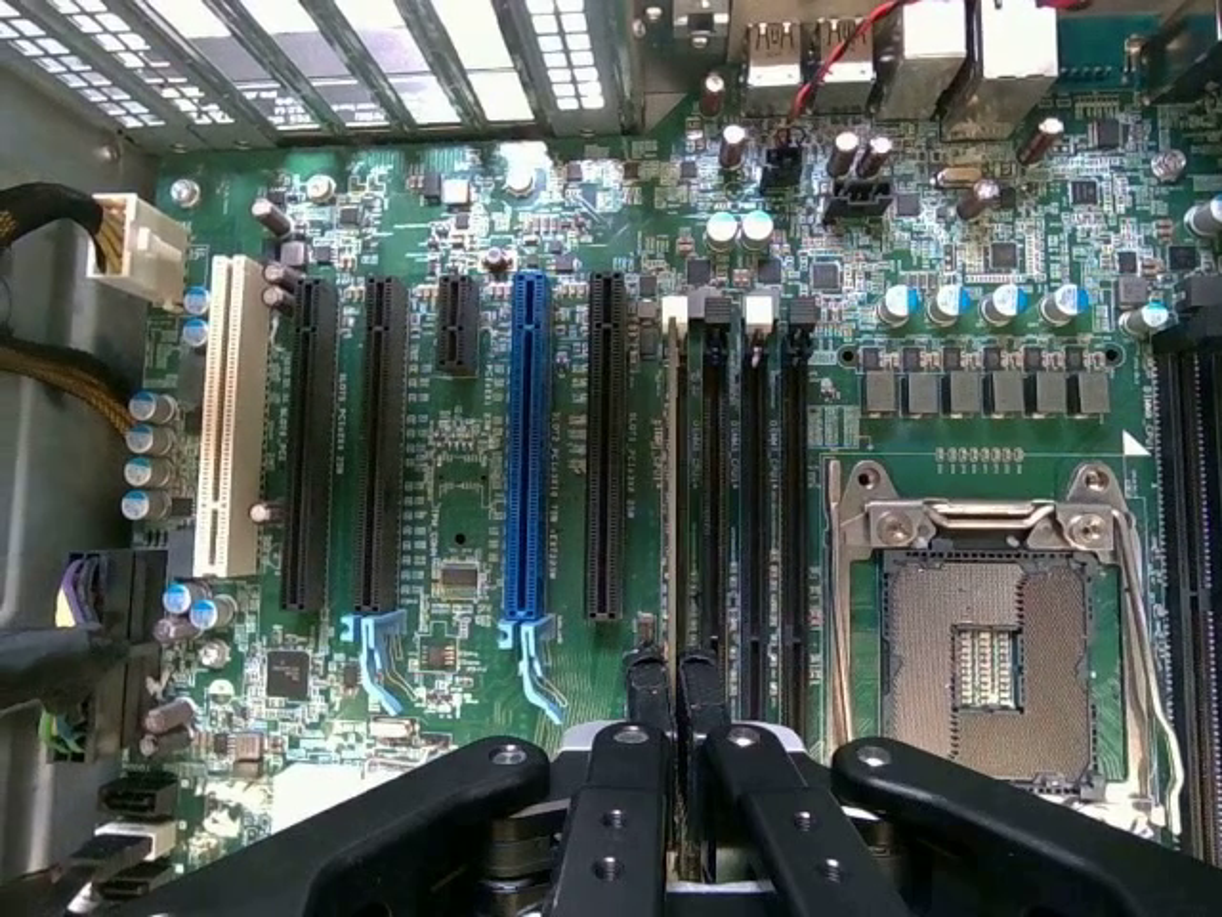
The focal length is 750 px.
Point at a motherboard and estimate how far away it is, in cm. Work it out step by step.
Location: (722, 390)
Opposite edges: (164, 486), (1158, 461)
Span in pixels = √((1158 - 164)² + (486 - 461)²) = 994 px
True span ≈ 26.5 cm
Depth = focal length × true span / span in pixels = 750 × 26.5 / 994 = 20.0 cm
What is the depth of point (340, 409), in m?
0.209
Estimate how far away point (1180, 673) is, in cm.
18.0
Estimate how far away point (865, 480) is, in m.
0.193
